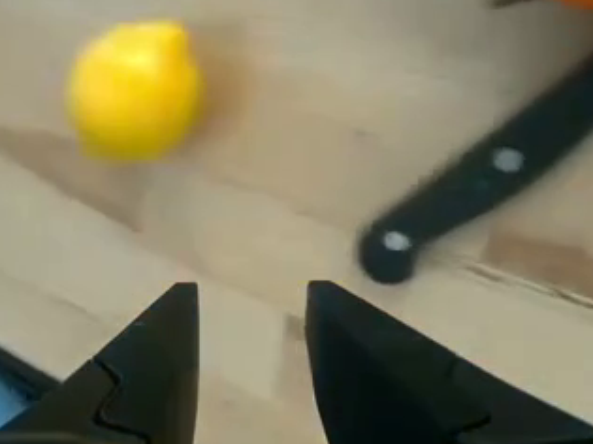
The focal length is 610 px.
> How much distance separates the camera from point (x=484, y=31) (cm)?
Maybe 17 cm.
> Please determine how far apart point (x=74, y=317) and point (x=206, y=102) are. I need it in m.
I get 0.14 m.
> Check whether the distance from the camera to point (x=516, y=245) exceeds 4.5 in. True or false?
True
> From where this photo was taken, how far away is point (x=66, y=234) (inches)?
That's 11 in.
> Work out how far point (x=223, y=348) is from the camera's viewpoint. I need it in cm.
The depth is 25 cm.
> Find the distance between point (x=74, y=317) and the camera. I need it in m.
It's about 0.29 m away.
